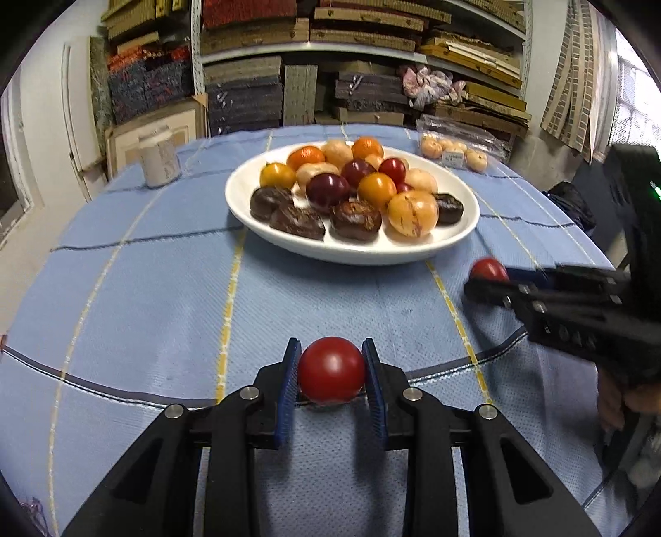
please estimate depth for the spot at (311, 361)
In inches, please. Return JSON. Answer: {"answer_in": 3.9}
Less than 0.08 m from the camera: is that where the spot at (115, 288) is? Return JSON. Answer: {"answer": false}
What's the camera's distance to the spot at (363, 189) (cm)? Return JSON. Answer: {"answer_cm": 22.0}
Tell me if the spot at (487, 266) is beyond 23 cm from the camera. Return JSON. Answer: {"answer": false}
